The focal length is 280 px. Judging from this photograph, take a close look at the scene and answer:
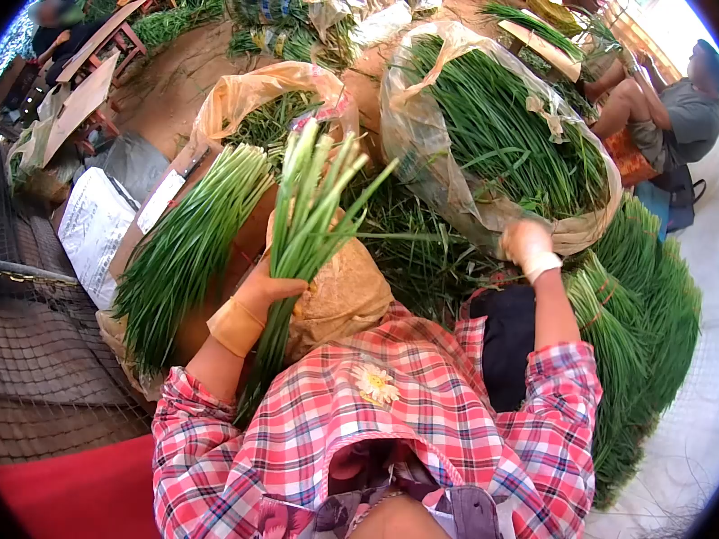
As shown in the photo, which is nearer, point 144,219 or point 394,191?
point 144,219

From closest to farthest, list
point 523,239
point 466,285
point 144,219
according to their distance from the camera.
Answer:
point 523,239 → point 144,219 → point 466,285

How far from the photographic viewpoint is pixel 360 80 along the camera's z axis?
876 mm

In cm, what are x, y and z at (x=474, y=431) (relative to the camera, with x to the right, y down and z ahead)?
(11.0, 15.5, 21.4)

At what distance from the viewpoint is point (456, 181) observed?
1.632 feet

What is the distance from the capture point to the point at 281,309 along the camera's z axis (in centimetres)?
34.1

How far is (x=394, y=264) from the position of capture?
2.399 feet

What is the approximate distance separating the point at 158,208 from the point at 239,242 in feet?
0.848

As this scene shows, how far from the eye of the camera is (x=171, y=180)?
53.0 cm

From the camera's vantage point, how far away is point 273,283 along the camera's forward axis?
1.050 ft

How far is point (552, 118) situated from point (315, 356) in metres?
0.620

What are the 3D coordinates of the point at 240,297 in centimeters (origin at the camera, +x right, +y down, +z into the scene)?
(-14.4, 3.4, 31.3)

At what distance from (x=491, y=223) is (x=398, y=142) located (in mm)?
287

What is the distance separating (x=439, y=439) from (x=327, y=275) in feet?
0.936

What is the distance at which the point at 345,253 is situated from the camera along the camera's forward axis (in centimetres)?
44.6

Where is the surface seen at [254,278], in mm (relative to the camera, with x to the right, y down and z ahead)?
(-129, 12, 323)

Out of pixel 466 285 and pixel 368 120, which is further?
pixel 368 120

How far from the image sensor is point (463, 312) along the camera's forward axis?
2.440 feet

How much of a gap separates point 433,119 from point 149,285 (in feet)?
2.167

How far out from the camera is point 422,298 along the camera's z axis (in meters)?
0.730

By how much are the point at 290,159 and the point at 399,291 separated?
0.492 m

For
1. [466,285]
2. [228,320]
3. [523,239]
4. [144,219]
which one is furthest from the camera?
[466,285]
